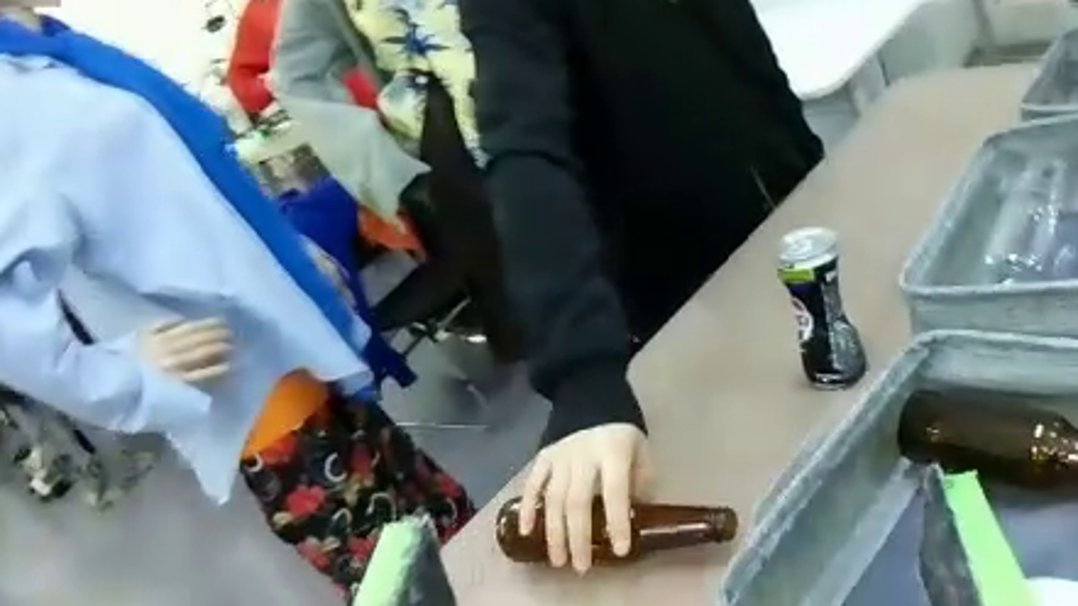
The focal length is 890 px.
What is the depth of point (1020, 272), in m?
0.763
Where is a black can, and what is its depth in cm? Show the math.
Location: (820, 306)
Edges: (800, 228), (839, 387)
Size in pixels = √((839 − 800)² + (387 − 228)²) = 164 px
Real size ≈ 13.8 cm
Depth = focal length × real size ÷ size in pixels = 890 × 13.8 ÷ 164 = 74.9 cm
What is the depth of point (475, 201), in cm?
147.2
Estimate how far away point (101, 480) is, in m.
2.642
